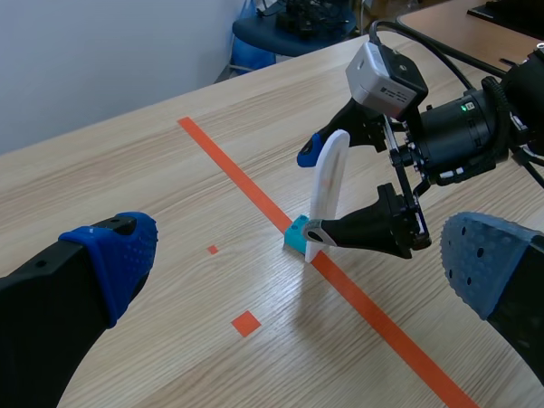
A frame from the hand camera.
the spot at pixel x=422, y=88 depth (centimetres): 23
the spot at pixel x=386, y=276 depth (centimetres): 35
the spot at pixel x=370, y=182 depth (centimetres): 44
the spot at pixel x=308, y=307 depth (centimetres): 33
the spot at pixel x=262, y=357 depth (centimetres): 29
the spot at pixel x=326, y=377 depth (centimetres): 28
